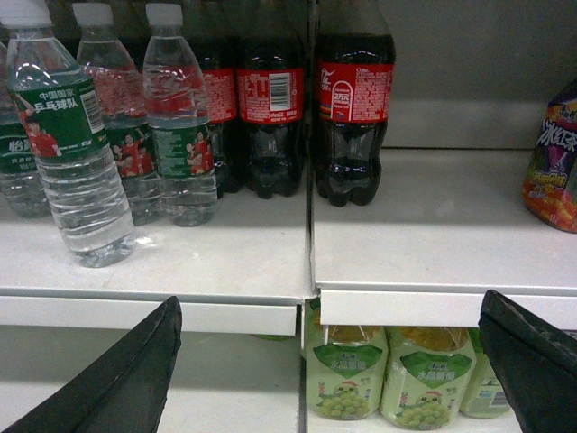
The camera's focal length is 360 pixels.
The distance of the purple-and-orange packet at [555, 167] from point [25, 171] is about 23 in.
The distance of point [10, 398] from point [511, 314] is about 26 in.
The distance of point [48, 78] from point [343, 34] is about 11 in.
